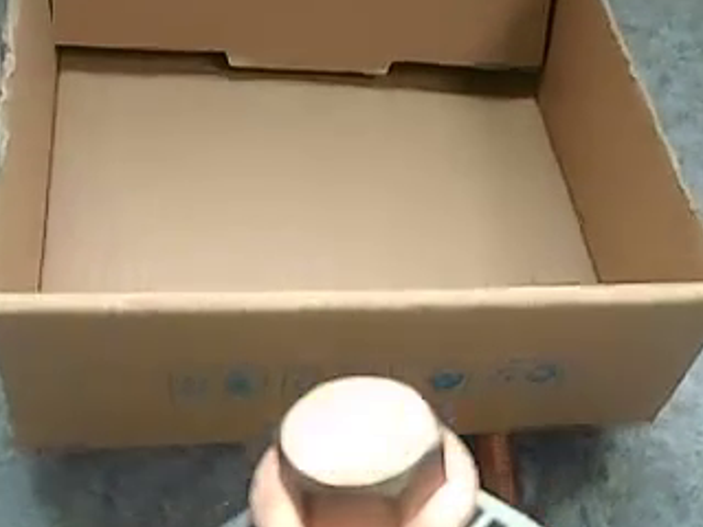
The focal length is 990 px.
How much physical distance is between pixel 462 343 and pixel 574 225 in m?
0.101

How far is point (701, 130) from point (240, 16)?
158 mm

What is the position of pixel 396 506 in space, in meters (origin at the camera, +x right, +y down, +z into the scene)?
(0.004, 0.024, 0.098)

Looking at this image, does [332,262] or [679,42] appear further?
[679,42]

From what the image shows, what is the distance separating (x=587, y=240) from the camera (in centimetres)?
28.3

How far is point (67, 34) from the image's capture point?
0.981 feet

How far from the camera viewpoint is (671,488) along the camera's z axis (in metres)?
0.246

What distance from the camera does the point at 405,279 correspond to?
0.892ft

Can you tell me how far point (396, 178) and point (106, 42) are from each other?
9.3 cm

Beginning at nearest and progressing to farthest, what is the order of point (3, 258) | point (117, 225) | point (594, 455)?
point (3, 258), point (594, 455), point (117, 225)

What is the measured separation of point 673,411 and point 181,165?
0.502ft

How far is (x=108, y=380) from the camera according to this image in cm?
20.3

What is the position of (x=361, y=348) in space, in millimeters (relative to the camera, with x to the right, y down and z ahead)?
(2, 17, 204)

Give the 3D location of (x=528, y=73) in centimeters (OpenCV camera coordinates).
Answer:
(5.9, -6.3, 33.2)

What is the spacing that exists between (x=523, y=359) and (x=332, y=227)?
8.5cm

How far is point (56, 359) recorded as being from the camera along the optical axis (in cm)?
19.5

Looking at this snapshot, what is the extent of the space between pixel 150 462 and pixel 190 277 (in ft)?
0.172

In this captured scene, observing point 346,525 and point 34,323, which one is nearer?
point 346,525

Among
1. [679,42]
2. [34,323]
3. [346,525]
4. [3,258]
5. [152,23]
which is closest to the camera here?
[346,525]

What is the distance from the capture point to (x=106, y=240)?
266 millimetres

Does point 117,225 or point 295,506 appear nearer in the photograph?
point 295,506

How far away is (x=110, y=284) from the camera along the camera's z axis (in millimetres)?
257

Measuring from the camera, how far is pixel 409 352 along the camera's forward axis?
207 millimetres
